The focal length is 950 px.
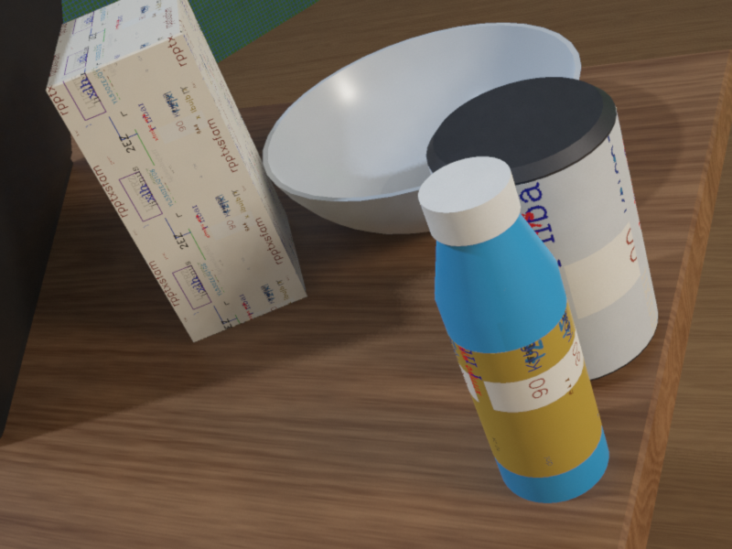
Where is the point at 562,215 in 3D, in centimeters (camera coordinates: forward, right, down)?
(34.6, 7.1, -2.1)

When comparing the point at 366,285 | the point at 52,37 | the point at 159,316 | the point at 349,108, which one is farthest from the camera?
the point at 52,37

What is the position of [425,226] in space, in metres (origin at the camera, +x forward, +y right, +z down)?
(0.490, 0.031, -0.025)

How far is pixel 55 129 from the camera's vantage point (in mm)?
684

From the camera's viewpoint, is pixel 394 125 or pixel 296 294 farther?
pixel 394 125

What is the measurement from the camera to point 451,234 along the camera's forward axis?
295 millimetres

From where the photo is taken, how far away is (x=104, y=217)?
0.677 meters

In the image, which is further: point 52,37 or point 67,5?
point 67,5

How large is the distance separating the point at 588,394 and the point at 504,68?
0.945 ft

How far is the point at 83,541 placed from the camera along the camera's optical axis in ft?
1.393

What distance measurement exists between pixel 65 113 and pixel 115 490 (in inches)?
6.92

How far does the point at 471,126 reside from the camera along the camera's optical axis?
372 mm

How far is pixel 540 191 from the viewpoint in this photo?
339 millimetres

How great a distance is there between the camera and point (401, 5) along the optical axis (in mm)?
2830

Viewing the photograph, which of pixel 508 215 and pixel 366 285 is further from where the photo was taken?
pixel 366 285

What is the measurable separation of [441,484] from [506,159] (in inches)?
5.22

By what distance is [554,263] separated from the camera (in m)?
0.314

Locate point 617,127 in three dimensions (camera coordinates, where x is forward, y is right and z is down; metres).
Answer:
(0.352, 0.093, -0.054)

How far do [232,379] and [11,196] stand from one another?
16.8cm

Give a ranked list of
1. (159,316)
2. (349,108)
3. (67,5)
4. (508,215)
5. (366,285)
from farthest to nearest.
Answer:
(67,5)
(349,108)
(159,316)
(366,285)
(508,215)

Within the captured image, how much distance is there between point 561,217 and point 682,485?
0.964 metres

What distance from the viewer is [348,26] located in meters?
2.839

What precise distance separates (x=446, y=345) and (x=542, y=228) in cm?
11.3
